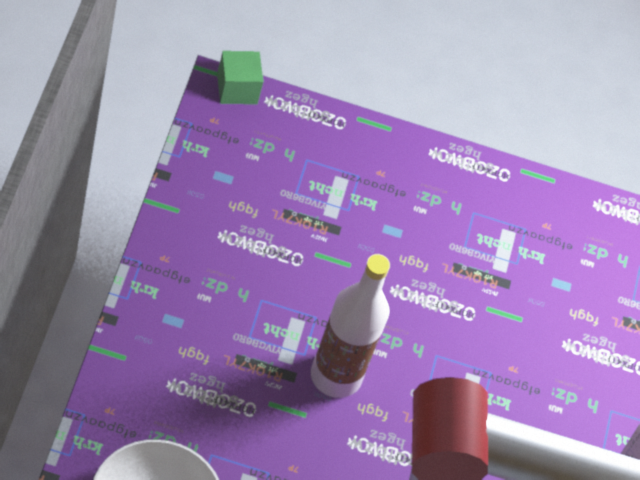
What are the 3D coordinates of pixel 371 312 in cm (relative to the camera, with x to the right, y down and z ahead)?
(7.0, 9.8, 290.0)

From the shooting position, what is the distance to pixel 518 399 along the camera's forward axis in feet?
10.246

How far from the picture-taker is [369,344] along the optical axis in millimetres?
2953

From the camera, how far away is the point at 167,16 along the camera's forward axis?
14.074 ft

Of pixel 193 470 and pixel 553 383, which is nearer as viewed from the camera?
pixel 193 470

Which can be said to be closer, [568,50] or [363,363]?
[363,363]

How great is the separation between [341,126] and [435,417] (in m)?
1.074

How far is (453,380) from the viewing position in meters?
2.354

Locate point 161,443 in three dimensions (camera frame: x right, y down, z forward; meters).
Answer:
(-0.217, 0.278, 2.923)

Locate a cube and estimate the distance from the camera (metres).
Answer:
[240, 77], 3.278 metres

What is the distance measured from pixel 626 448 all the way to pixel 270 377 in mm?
515

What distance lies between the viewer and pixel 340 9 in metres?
4.381

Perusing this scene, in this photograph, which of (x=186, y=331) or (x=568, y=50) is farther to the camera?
(x=568, y=50)

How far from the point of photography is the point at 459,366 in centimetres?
313.5

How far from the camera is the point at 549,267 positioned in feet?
10.700

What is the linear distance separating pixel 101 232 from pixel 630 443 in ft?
4.455

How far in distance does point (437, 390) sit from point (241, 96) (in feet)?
3.484

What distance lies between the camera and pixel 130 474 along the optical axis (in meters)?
2.929
